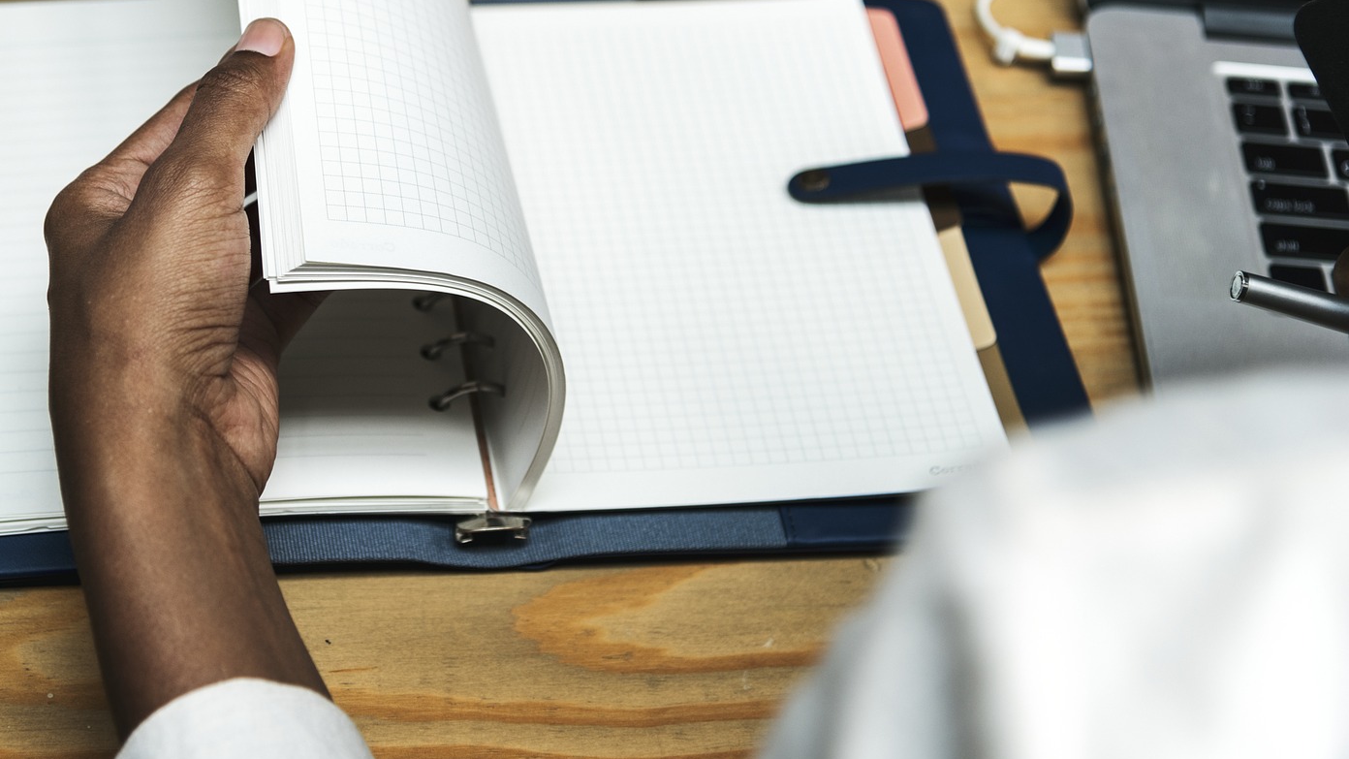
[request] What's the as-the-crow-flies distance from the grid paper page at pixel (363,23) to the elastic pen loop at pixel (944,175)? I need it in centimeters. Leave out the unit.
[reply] 19.2
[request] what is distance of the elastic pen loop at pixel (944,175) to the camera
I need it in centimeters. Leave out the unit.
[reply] 61.3
